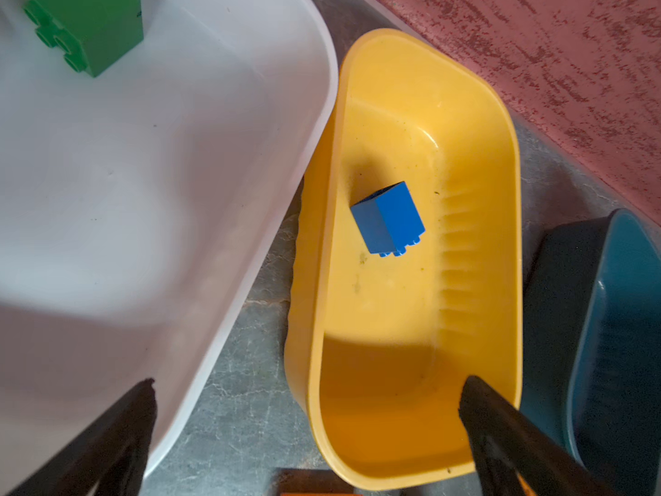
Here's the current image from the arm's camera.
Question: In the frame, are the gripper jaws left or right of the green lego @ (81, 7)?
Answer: Right

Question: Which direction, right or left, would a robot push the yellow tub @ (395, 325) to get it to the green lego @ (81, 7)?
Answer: Left

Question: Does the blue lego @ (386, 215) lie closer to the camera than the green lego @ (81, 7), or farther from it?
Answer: Farther

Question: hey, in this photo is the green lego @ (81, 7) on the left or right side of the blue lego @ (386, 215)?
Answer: Left

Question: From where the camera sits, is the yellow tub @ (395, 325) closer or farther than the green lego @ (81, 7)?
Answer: Farther

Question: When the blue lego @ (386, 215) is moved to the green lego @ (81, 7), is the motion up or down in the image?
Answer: Up

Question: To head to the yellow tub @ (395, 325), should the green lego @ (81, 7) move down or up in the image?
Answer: Down

